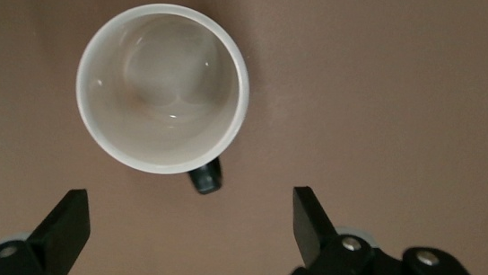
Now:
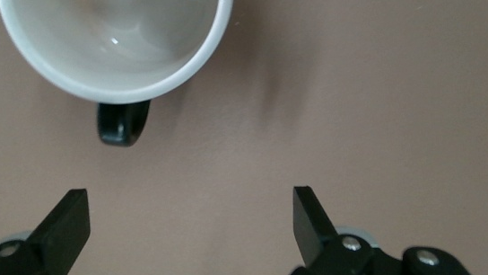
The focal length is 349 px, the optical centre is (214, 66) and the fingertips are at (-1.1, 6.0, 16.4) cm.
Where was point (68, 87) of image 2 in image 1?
[163, 171]
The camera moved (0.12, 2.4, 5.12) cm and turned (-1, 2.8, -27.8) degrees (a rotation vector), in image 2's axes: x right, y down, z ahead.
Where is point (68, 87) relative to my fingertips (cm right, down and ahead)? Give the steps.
Same point in image 1: (163, 171)
Lens distortion: small
With the camera's turn undone = (163, 171) rotated by (1, -2.8, 27.8) degrees = (104, 126)
Disparity in y = 126 - 87 = 39 px
Pixels from centre = 126 - 66 = 60 px
Depth = (focal length · move down - pixels from centre · move ahead) / disparity = (349 · 2.4 - 60 · 5.12) / 39 = (837.6 - 307.2) / 39 = 530.4 / 39 = 13.6 cm
Right of the camera = (x - centre x) · depth / focal length = (68 - 214) · 13.6 / 349 = -5.7 cm
Down from the camera = (y - centre y) · depth / focal length = (87 - 66) · 13.6 / 349 = 0.8 cm
Offset = (right, down, depth) - fingertips = (-5.7, 0.8, 13.6) - (-1.1, 6.0, 16.4) = (-4.6, -5.2, -2.8) cm
If I closed now, would that point be between the fingertips? no
